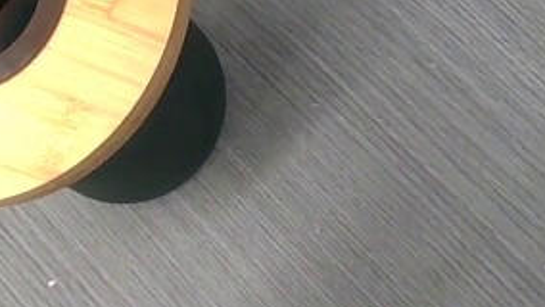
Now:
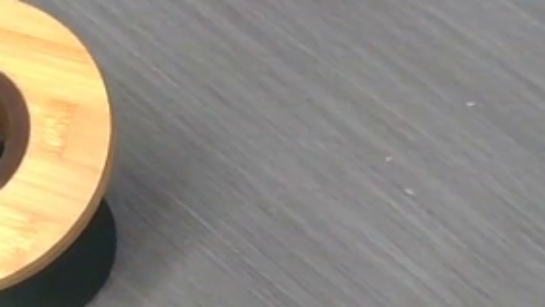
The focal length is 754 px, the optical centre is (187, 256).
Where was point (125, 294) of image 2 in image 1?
[234, 170]
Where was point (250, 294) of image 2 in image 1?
[392, 179]
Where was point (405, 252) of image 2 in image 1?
out of view
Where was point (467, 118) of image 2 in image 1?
out of view
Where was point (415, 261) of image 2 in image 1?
out of view
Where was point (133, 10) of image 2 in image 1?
out of view
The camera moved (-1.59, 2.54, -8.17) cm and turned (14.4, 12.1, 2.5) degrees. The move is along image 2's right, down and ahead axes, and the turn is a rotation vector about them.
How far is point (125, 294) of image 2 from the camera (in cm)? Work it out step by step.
Same point in image 1: (234, 170)
Lens distortion: small
Corrected for the turn = (234, 170) rotated by (-14.4, -12.1, -2.5) degrees = (73, 363)
Shift in y = 363 − 294 = 69 px
Pixels from centre = 363 − 256 = 107 px
Depth = (focal length × move down − pixels from centre × move ahead) ÷ shift = (754 × 2.54 − 107 × (-8.17)) ÷ 69 = (1915.16 − (-874.19)) ÷ 69 = 2789.35 ÷ 69 = 40.4 cm
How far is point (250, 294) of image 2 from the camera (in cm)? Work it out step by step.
Same point in image 1: (392, 179)
Lens distortion: small
Corrected for the turn = (392, 179) rotated by (-14.4, -12.1, -2.5) degrees = (228, 364)
Shift in y = 364 − 294 = 70 px
Pixels from centre = 364 − 256 = 108 px
Depth = (focal length × move down − pixels from centre × move ahead) ÷ shift = (754 × 2.54 − 108 × (-8.17)) ÷ 70 = (1915.16 − (-882.36)) ÷ 70 = 2797.52 ÷ 70 = 40.0 cm
